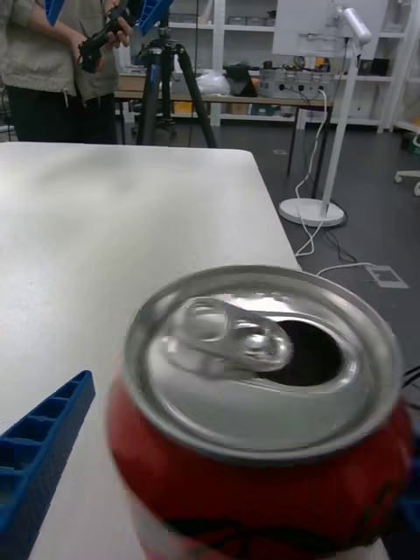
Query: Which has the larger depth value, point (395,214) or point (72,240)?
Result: point (395,214)
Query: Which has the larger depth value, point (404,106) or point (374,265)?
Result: point (404,106)
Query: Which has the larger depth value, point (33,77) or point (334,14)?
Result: point (334,14)
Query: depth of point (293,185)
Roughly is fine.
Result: 306 centimeters
